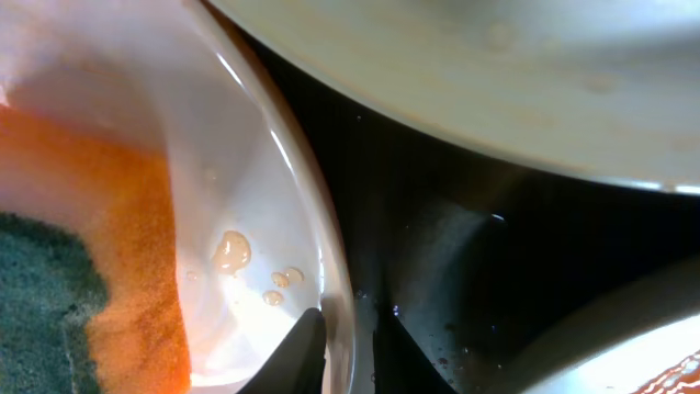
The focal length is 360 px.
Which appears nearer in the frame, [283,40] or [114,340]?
[283,40]

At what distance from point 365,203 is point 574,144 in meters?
0.042

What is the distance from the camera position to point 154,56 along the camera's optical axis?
7.6cm

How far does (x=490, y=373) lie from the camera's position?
0.310ft

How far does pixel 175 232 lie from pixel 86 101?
39mm

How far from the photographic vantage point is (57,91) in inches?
3.49

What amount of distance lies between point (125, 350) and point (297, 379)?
3.06 inches

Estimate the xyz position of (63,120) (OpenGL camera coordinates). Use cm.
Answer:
(-7.6, 2.0, -9.3)

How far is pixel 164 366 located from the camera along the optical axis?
11.8 cm

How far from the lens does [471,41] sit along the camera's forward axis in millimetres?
60

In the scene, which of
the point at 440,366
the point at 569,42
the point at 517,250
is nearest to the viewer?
the point at 569,42

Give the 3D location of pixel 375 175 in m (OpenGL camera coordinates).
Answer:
(0.006, 0.005, -0.079)

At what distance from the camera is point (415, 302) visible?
0.091m

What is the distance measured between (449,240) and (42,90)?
10.8 cm

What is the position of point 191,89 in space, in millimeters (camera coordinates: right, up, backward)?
(-35, 24, -77)

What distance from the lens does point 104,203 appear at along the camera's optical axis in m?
0.086

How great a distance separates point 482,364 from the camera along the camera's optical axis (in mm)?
94

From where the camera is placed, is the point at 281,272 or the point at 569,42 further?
the point at 281,272

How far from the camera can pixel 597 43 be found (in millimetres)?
56

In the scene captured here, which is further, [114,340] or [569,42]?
[114,340]

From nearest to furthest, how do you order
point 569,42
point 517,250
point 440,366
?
point 569,42 → point 517,250 → point 440,366

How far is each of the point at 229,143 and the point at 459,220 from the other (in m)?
0.054

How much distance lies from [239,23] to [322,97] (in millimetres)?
21
